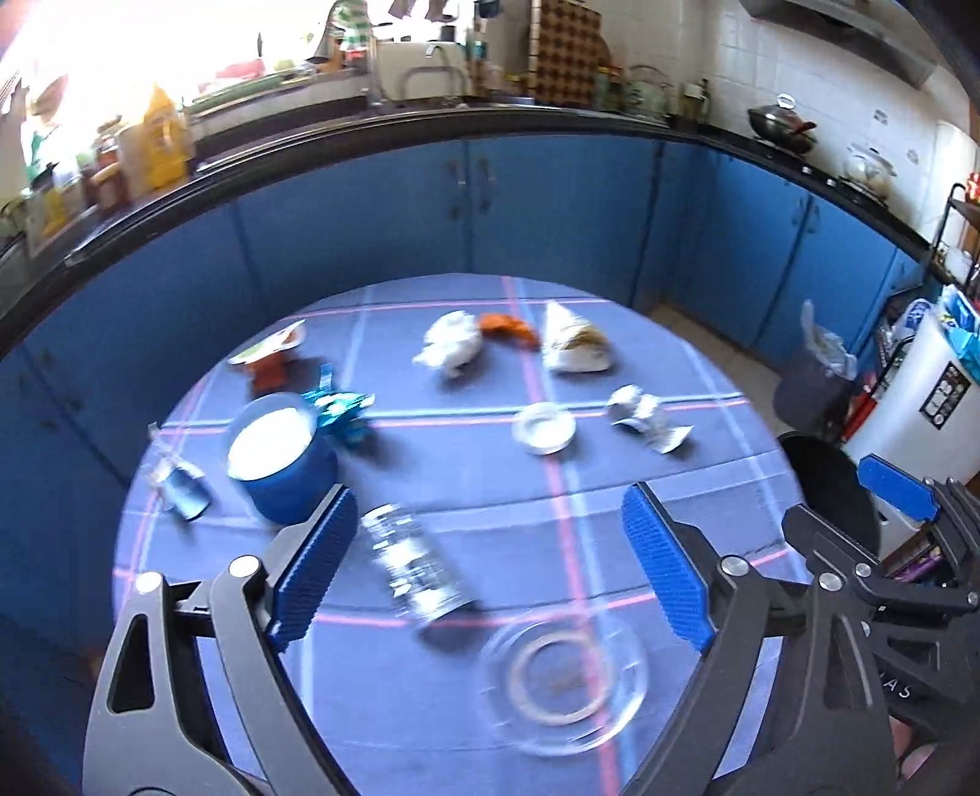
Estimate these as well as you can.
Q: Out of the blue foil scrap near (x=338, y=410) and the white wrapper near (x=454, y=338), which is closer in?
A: blue foil scrap
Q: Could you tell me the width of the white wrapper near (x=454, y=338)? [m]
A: 0.048
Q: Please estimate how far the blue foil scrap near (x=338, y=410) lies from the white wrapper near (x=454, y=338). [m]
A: 0.115
